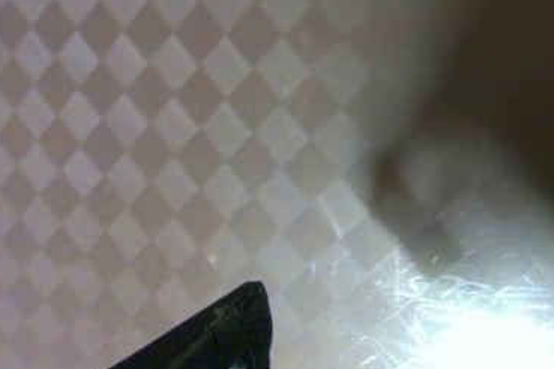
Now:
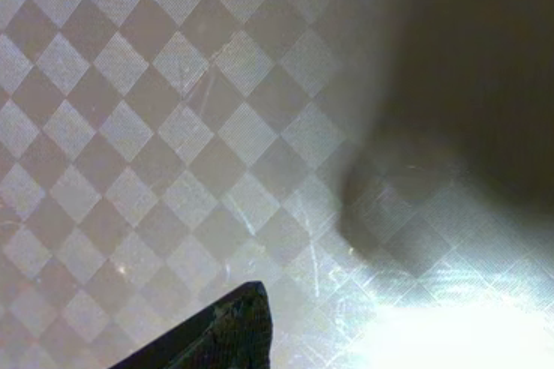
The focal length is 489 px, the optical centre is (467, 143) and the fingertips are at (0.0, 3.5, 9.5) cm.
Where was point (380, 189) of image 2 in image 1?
[470, 203]
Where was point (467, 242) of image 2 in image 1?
[551, 261]
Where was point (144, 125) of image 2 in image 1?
[243, 125]
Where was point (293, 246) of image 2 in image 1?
[378, 251]
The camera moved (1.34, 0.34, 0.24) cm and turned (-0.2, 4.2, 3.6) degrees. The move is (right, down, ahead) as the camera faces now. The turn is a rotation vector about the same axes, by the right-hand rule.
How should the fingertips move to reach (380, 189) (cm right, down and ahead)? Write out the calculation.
In image 1: (470, 203)
Lens distortion: small
Corrected for the turn = (470, 203) rotated by (0.2, -4.2, -3.6) degrees = (438, 202)
Disparity in x = 438 − 380 = 58 px
Pixels from centre = 438 − 467 = -29 px
Depth = (focal length × move right − pixels from centre × move ahead) ÷ disparity = (489 × 1.34 − (-29) × 0.24) ÷ 58 = (655.26 − (-6.96)) ÷ 58 = 662.22 ÷ 58 = 11.4 cm
Right of the camera = (x − centre x) × depth ÷ focal length = (380 − 467) × 11.4 ÷ 489 = -2.0 cm
Down from the camera = (y − centre y) × depth ÷ focal length = (189 − 143) × 11.4 ÷ 489 = 1.1 cm
From the fingertips = (right, down, depth) − fingertips = (-2.0, 1.1, 11.4) − (0.0, 3.5, 9.5) = (-2.0, -2.4, 1.9) cm
Between the fingers? no
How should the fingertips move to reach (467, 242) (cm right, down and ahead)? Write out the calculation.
In image 1: (551, 261)
Lens distortion: small
Corrected for the turn = (551, 261) rotated by (0.2, -4.2, -3.6) degrees = (522, 254)
Disparity in x = 522 − 467 = 55 px
Pixels from centre = 522 − 467 = 55 px
Depth = (focal length × move right − pixels from centre × move ahead) ÷ disparity = (489 × 1.34 − 55 × 0.24) ÷ 55 = (655.26 − 13.2) ÷ 55 = 642.06 ÷ 55 = 11.7 cm
Right of the camera = (x − centre x) × depth ÷ focal length = (467 − 467) × 11.7 ÷ 489 = 0.0 cm
Down from the camera = (y − centre y) × depth ÷ focal length = (242 − 143) × 11.7 ÷ 489 = 2.4 cm
From the fingertips = (right, down, depth) − fingertips = (0.0, 2.4, 11.7) − (0.0, 3.5, 9.5) = (0.0, -1.1, 2.2) cm
Between the fingers? no
